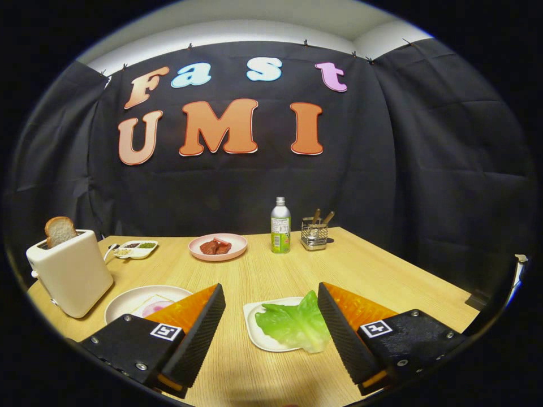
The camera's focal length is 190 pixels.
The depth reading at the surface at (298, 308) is 27 cm.
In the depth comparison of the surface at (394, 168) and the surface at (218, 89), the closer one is the surface at (218, 89).
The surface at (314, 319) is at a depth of 24 cm.
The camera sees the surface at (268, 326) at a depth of 23 cm.
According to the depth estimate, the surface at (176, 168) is 80 cm from the camera.
